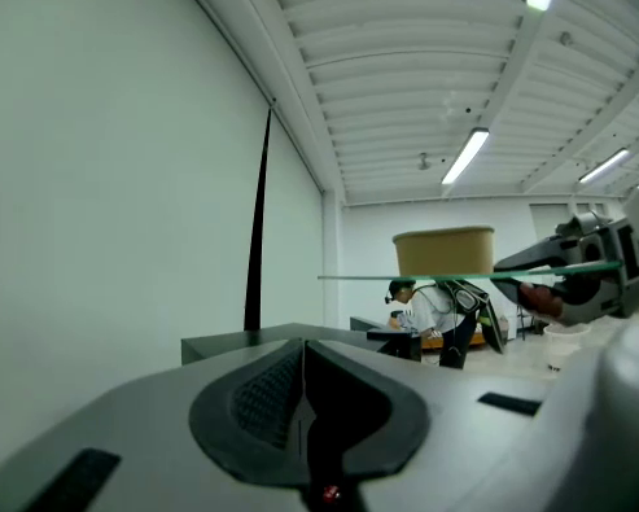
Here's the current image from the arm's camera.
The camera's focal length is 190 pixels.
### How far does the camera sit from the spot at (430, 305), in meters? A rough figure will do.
roughly 1.5m

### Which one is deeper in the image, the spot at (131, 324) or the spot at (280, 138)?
the spot at (280, 138)

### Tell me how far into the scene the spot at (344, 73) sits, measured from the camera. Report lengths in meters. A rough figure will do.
roughly 1.3m

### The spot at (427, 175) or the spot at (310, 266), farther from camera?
the spot at (427, 175)

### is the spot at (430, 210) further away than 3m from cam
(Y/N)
Y

